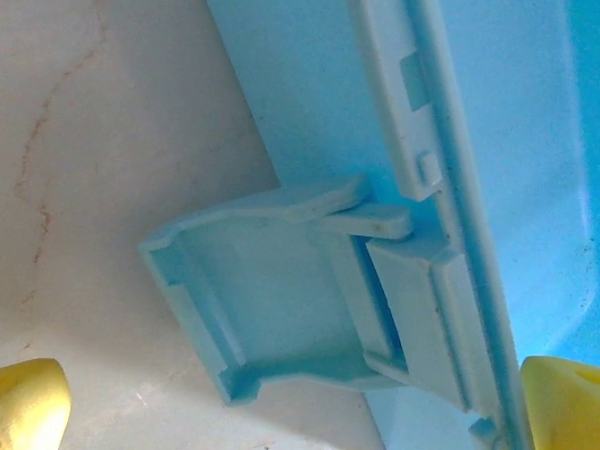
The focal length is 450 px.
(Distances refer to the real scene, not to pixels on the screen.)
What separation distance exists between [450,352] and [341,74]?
47mm

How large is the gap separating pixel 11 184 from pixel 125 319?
0.140 feet

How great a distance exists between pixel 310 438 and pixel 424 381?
0.09 metres

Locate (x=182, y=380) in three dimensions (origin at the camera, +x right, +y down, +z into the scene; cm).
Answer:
(-3.3, 4.4, 12.6)

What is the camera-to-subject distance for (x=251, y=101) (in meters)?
0.11

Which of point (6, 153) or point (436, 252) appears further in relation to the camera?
point (6, 153)

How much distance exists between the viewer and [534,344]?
0.695 feet

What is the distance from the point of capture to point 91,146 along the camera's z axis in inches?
4.01

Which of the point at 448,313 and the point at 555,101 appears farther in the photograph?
the point at 555,101

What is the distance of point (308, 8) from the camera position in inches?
2.86

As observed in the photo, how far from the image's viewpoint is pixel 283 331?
0.11m

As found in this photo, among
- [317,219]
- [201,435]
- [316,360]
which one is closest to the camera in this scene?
[317,219]

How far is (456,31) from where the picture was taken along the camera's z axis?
150mm

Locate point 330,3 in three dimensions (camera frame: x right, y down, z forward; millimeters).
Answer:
(5, -34, 67)

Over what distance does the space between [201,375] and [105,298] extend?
0.04 metres

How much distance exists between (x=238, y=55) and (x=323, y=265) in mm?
54

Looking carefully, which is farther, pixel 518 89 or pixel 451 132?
pixel 518 89

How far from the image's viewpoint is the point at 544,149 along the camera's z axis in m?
0.19

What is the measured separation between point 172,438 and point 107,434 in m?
0.02

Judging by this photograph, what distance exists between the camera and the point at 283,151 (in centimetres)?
10.7

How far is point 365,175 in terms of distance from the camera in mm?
79

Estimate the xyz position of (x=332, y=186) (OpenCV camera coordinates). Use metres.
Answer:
(0.006, -0.007, 0.080)

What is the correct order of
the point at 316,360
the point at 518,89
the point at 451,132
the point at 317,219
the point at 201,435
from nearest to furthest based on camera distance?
the point at 451,132 < the point at 317,219 < the point at 316,360 < the point at 201,435 < the point at 518,89
